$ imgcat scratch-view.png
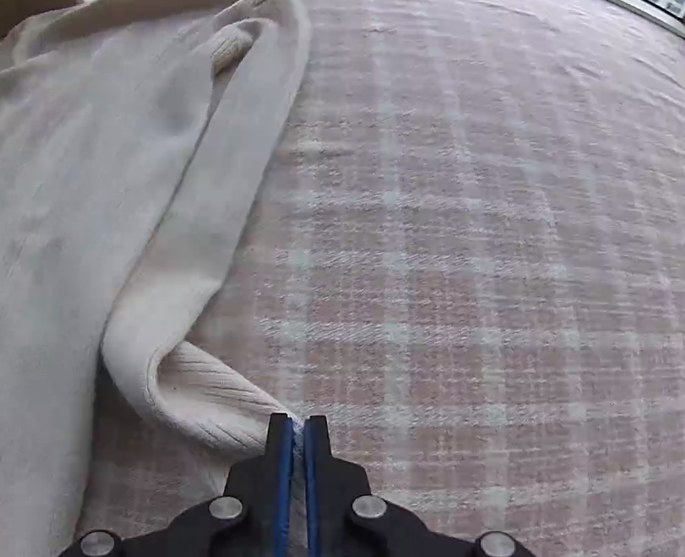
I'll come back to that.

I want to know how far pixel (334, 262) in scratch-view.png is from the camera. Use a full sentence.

Looking through the camera, pixel (334, 262) in scratch-view.png is about 0.184 meters away.

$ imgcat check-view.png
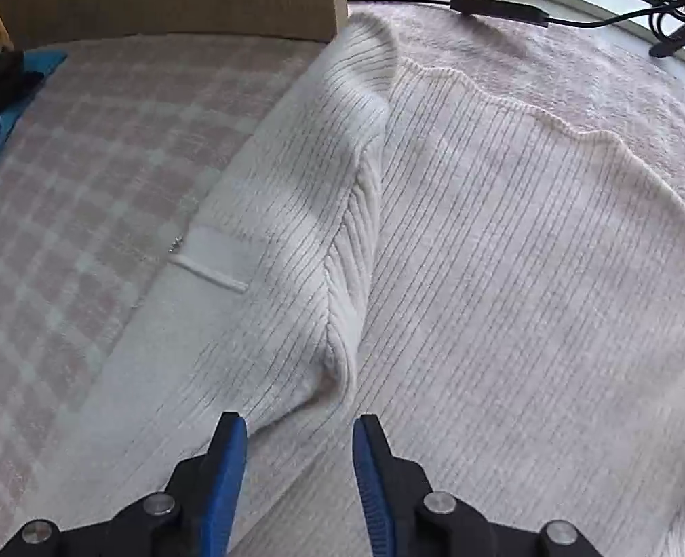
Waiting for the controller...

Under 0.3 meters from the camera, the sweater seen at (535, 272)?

yes

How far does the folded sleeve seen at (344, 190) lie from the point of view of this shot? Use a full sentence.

In this image, the depth of the folded sleeve seen at (344, 190) is roughly 0.169 meters.

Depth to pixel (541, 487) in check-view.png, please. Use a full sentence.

Pixel (541, 487) in check-view.png is at a depth of 0.137 meters.

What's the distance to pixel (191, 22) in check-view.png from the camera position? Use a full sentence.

The camera is separated from pixel (191, 22) in check-view.png by 0.271 meters.

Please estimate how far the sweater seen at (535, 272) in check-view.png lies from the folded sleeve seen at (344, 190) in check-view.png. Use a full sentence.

The real-world distance between the sweater seen at (535, 272) in check-view.png and the folded sleeve seen at (344, 190) in check-view.png is approximately 0.090 meters.

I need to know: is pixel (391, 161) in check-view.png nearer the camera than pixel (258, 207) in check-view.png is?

no

